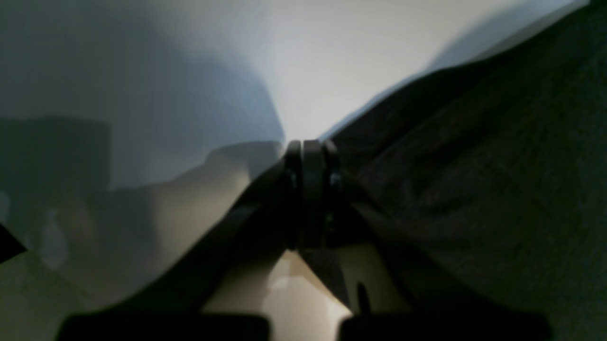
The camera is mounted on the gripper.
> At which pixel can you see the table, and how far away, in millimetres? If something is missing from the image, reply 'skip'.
column 332, row 57, 149 mm
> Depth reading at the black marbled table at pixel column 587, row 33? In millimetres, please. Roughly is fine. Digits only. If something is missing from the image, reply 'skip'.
skip
